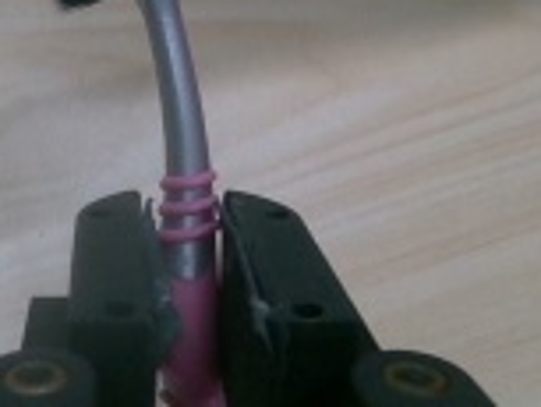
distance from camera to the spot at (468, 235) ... 211 mm.
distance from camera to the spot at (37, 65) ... 170 mm.
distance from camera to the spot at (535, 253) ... 219 mm.
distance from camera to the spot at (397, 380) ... 76 mm.
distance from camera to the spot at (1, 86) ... 165 mm.
